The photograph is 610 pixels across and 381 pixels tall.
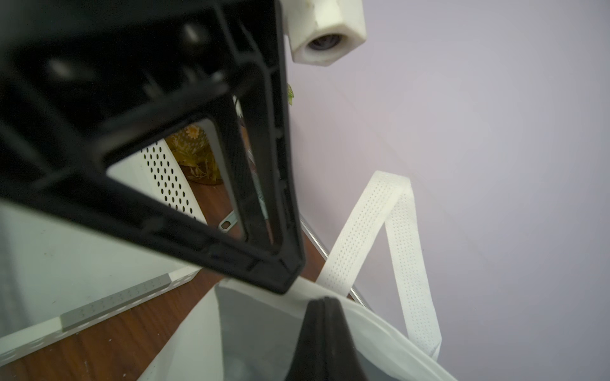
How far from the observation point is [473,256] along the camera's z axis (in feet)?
1.381

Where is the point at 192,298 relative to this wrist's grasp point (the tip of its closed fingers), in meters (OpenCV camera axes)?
(-0.192, 0.107, 0.240)

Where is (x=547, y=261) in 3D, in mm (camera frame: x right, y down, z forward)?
(406, 114, 368)

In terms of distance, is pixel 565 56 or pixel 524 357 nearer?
pixel 565 56

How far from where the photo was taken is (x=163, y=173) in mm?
382

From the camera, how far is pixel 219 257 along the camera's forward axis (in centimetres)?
6.8

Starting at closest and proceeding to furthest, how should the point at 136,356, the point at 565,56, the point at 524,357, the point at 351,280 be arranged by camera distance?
the point at 351,280 < the point at 136,356 < the point at 565,56 < the point at 524,357

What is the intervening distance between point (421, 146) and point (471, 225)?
17.2 centimetres

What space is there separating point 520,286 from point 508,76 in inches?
13.71

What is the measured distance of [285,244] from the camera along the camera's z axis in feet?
0.293

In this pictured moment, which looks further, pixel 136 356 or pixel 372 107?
pixel 372 107

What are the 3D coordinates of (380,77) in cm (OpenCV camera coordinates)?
(14.0, -22.1, 44.6)

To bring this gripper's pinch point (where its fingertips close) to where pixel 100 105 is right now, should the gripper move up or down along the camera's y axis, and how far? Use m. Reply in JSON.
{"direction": "up", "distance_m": 0.066}

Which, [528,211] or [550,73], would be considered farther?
[528,211]

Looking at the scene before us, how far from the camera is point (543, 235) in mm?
365

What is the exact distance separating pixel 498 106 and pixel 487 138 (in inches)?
1.95

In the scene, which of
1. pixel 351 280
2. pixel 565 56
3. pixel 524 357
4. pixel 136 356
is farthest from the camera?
pixel 524 357

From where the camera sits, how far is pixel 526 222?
0.372 metres

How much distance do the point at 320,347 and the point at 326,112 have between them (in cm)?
50.4

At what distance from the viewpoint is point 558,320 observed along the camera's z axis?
375 millimetres

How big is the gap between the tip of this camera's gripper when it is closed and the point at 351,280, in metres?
0.026

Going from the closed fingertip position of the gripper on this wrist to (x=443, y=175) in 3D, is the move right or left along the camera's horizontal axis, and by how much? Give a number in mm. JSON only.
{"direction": "right", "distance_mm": 256}

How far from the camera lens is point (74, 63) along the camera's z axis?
0.038 meters

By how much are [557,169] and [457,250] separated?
199 millimetres

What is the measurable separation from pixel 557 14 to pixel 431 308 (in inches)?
18.38

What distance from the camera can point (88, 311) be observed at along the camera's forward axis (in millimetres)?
200

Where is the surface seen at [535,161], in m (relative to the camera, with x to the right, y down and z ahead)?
(0.368, -0.047, 0.352)
